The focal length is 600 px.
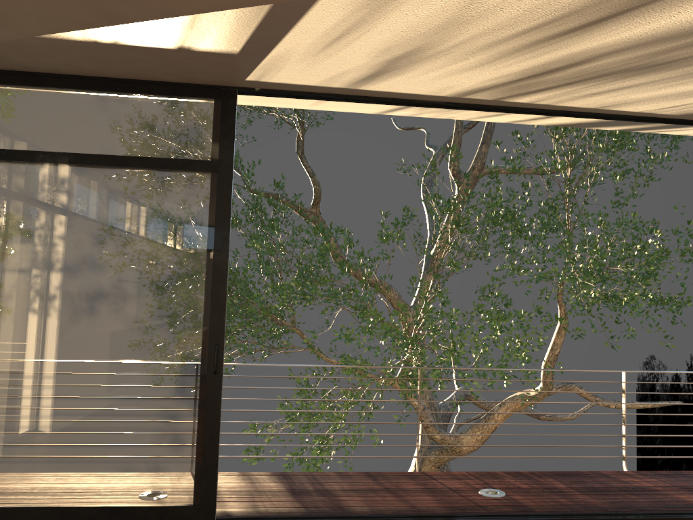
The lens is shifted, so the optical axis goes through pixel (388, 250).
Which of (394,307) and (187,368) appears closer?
(187,368)

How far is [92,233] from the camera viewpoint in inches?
132

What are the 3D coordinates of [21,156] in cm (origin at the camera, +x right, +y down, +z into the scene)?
(-205, -53, 334)

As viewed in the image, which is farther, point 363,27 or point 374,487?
point 374,487

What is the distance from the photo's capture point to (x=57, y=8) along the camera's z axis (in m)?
2.28

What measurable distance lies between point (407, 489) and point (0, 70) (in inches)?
140

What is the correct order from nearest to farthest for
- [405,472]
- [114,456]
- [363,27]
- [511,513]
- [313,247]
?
[363,27]
[114,456]
[511,513]
[405,472]
[313,247]

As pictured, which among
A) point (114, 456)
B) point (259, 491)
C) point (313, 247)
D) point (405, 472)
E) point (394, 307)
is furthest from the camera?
point (394, 307)

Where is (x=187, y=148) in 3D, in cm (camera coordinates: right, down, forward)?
(-116, -59, 346)

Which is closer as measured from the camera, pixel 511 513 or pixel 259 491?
pixel 511 513

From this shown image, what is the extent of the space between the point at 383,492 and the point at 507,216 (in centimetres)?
512

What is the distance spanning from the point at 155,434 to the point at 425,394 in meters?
9.72

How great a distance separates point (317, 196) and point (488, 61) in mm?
8944

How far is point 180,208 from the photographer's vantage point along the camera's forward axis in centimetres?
343

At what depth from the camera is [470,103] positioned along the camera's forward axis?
367 centimetres

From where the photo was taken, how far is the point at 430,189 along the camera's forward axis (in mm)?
14608

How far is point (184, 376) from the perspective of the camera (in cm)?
336

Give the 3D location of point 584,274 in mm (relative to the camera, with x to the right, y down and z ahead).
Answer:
(2452, 294, 7482)

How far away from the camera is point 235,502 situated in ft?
12.0

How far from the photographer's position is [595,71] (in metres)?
2.70

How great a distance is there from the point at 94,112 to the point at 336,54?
1.64m

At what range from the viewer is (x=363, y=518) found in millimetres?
3472

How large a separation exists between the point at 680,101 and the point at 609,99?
377 mm
